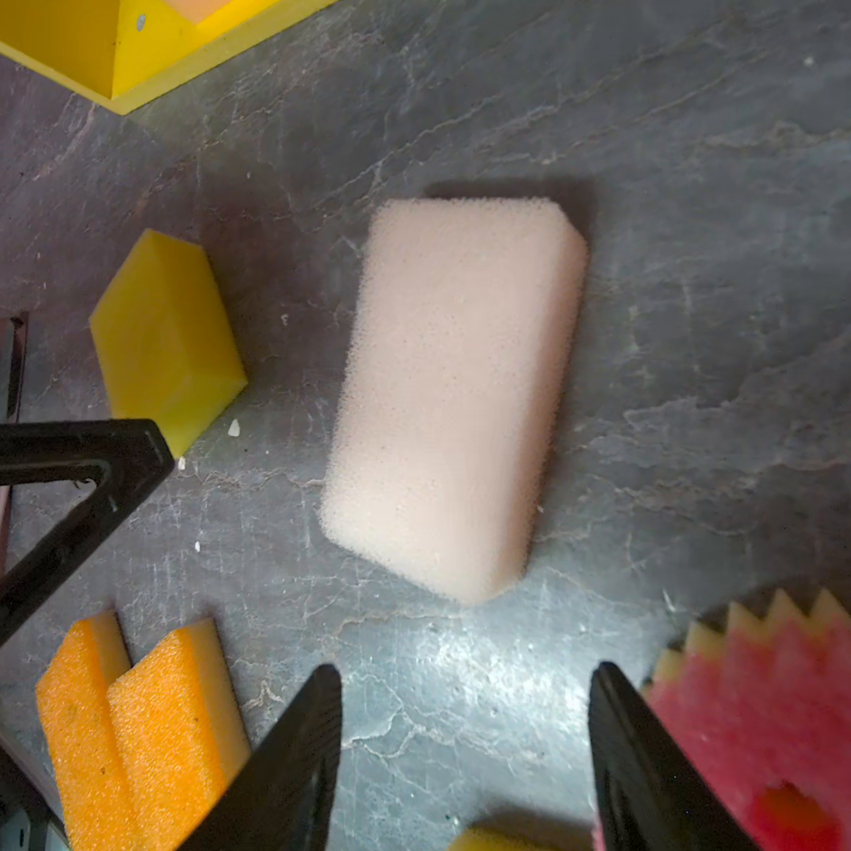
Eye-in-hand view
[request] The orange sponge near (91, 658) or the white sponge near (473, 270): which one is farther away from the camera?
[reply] The orange sponge, by depth.
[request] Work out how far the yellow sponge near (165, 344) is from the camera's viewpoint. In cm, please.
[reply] Its depth is about 22.9 cm.
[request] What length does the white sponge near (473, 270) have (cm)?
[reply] Roughly 11.1 cm.
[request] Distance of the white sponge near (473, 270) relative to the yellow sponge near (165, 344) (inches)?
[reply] ~6.4 in
